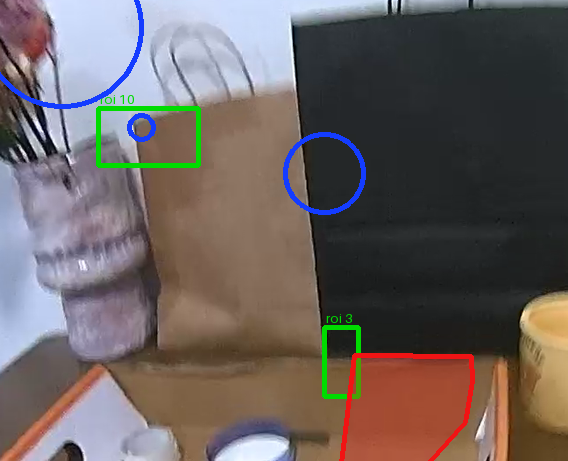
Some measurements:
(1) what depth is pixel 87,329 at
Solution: roughly 72.3 centimetres
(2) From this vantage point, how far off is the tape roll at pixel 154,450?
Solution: roughly 47.0 centimetres
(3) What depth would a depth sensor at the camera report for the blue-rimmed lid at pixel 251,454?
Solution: roughly 46.7 centimetres
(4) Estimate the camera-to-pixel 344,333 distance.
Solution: roughly 62.1 centimetres
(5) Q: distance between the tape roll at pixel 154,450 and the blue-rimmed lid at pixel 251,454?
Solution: roughly 7.5 centimetres
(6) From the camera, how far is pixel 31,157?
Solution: roughly 69.1 centimetres
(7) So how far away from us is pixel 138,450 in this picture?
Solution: roughly 48.6 centimetres
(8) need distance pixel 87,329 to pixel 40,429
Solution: roughly 28.4 centimetres
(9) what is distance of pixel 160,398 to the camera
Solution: roughly 52.6 centimetres
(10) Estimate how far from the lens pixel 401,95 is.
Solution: roughly 54.8 centimetres
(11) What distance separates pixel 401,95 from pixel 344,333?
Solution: roughly 23.2 centimetres
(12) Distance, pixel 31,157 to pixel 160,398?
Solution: roughly 33.2 centimetres
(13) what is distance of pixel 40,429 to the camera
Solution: roughly 44.3 centimetres
